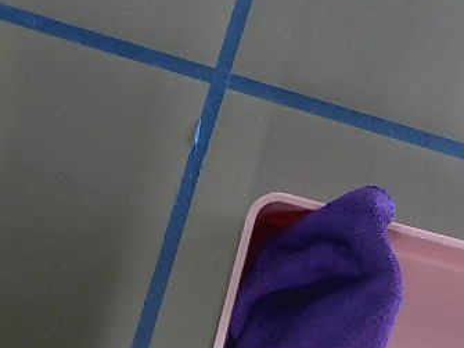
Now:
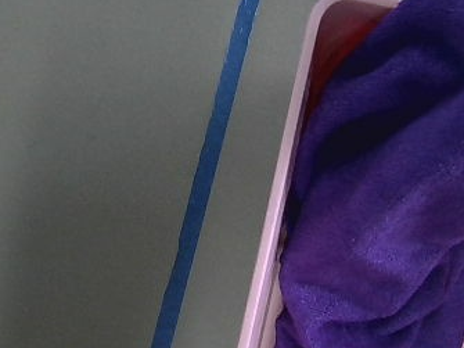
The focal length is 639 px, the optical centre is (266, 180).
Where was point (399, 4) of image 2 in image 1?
[318, 210]
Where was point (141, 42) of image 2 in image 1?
[103, 183]
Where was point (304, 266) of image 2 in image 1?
out of view
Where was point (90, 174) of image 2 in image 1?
[52, 297]
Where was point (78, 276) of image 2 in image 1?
out of view
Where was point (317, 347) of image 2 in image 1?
out of view
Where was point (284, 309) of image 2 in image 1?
out of view
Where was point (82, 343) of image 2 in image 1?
out of view
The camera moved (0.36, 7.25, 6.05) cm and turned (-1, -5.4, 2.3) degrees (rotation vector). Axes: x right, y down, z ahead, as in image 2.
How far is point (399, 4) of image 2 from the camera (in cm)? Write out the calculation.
In image 1: (318, 210)
Lens distortion: small
Without the rotation = (318, 210) rotated by (1, 5.4, -2.3) degrees = (380, 196)
Shift in y = 196 − 4 = 192 px
Pixels from centre = 196 − 180 = 16 px
Depth = (focal length × move down − pixels from centre × move ahead) ÷ shift = (639 × 7.25 − 16 × 6.05) ÷ 192 = (4632.75 − 96.8) ÷ 192 = 4535.95 ÷ 192 = 23.6 cm
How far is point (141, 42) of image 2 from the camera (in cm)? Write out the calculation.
In image 1: (103, 183)
Lens distortion: small
Without the rotation = (103, 183) rotated by (1, 5.4, -2.3) degrees = (166, 177)
Shift in y = 177 − 42 = 135 px
Pixels from centre = 177 − 180 = -3 px
Depth = (focal length × move down − pixels from centre × move ahead) ÷ shift = (639 × 7.25 − (-3) × 6.05) ÷ 135 = (4632.75 − (-18.15)) ÷ 135 = 4650.9 ÷ 135 = 34.5 cm
